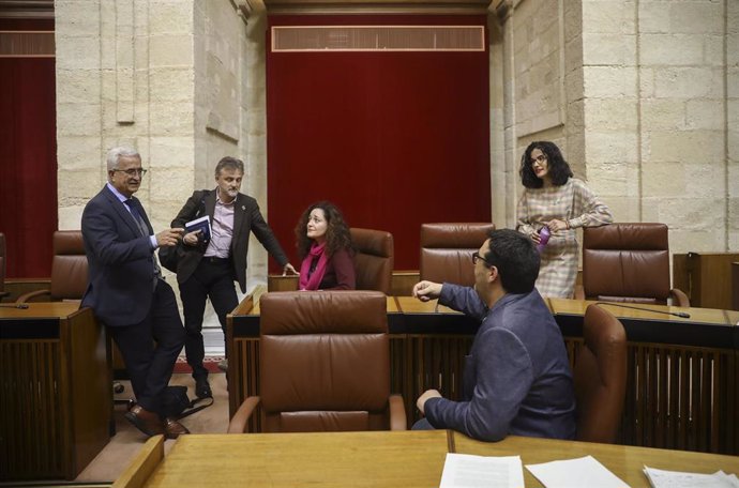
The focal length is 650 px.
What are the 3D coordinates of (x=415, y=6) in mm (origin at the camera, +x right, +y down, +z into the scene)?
(491, -2557, 6965)

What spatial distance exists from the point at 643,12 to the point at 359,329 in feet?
12.6

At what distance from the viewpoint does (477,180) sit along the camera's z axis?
7.03 m

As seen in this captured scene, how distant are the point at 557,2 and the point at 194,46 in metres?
2.90

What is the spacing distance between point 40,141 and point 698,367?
6.34 metres

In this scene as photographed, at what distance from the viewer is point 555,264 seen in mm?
3656

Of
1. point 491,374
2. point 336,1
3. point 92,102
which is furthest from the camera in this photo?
point 336,1

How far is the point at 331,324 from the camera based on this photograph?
2211 millimetres

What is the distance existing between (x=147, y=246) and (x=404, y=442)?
6.02 feet

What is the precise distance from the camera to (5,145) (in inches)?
257

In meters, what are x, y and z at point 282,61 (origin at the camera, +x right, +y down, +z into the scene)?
(-0.92, -1.92, 6.80)

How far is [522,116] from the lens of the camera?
6.50m

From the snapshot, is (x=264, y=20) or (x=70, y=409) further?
(x=264, y=20)

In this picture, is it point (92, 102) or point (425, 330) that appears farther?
point (92, 102)

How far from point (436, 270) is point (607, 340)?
8.12 feet

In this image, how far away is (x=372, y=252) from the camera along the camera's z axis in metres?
3.76

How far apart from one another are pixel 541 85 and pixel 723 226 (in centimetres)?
194

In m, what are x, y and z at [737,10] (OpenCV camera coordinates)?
(2.75, -1.75, 4.84)

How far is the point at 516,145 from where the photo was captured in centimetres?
669

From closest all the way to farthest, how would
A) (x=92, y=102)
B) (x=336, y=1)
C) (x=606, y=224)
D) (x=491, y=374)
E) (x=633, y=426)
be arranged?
(x=491, y=374) → (x=633, y=426) → (x=606, y=224) → (x=92, y=102) → (x=336, y=1)

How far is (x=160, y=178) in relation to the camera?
4746mm

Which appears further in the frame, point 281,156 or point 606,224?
point 281,156

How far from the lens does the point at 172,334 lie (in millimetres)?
3250
